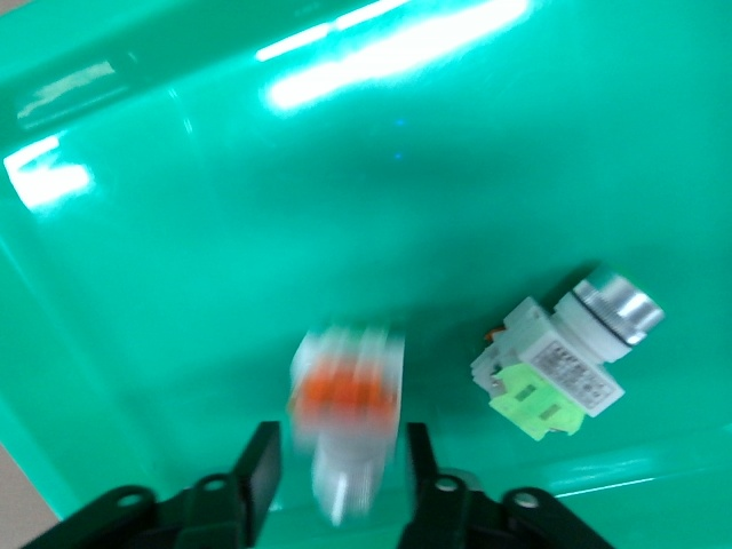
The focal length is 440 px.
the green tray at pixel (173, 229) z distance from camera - 17cm.
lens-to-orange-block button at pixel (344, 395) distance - 16cm.
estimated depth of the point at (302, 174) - 16cm.
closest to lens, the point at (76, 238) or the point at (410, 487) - The point at (410, 487).
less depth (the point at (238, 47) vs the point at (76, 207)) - The point at (238, 47).
